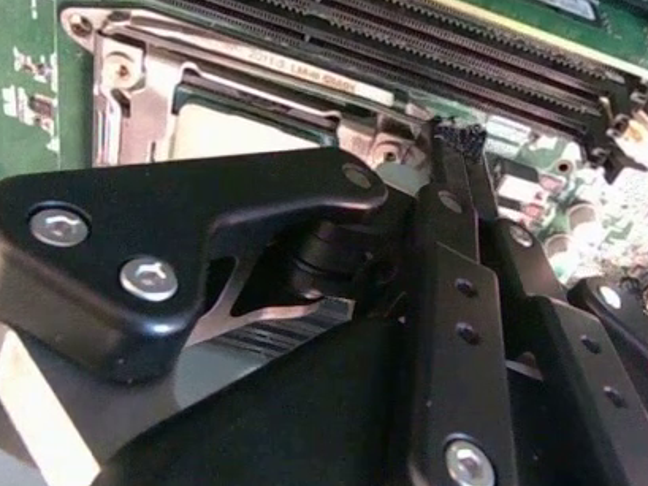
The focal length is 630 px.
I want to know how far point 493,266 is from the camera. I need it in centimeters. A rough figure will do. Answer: 12 cm
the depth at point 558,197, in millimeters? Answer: 166 mm
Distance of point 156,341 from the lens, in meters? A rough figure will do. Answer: 0.07 m
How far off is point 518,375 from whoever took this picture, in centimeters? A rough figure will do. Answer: 9 cm
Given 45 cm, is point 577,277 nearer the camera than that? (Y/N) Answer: Y
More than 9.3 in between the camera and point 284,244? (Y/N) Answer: N
